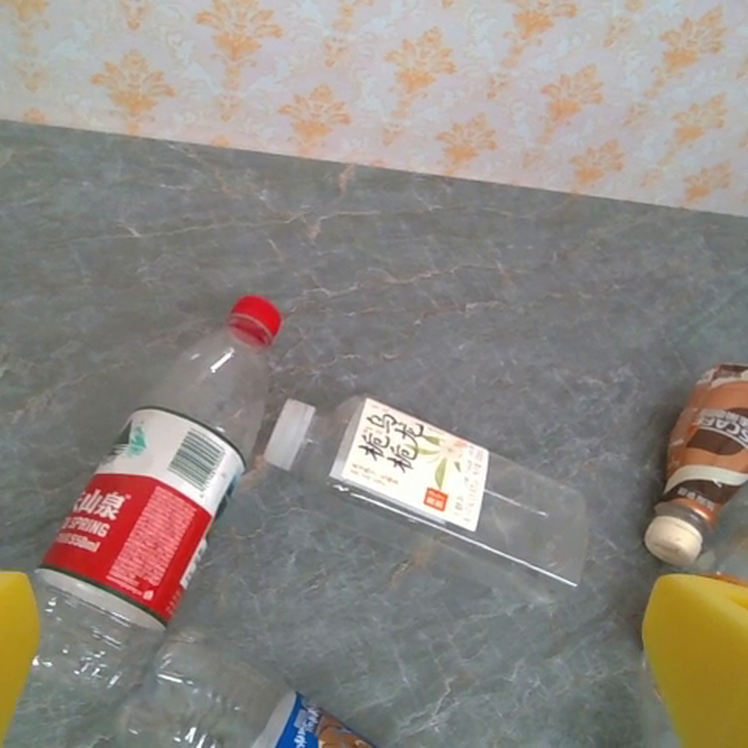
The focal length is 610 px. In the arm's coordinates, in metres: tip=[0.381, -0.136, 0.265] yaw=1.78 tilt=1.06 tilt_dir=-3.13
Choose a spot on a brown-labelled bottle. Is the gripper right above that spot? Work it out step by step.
Brown-labelled bottle: pixel (722, 435)
Where the gripper would land: (188, 707)
Offset right in the picture ≈ 0.345 m
Offset up in the picture ≈ 0.173 m
Picture right, in the arm's axes = (cos(yaw), sin(yaw)) = (cos(1.78), sin(1.78)) = (-0.208, 0.978)
Picture up, in the arm's axes = (-sin(yaw), cos(yaw)) = (-0.978, -0.208)
Move = offset right · picture right + offset up · picture up = 0.345 · (-0.208, 0.978) + 0.173 · (-0.978, -0.208) = (-0.241, 0.301) m
Goal = tip + move = (0.381, -0.136) + (-0.241, 0.301) = (0.140, 0.165) m
Length of the move = √((-0.241)² + 0.301²) = 0.386 m
Lined up (within 0.02 m)? 0.386 ≥ 0.02, so no
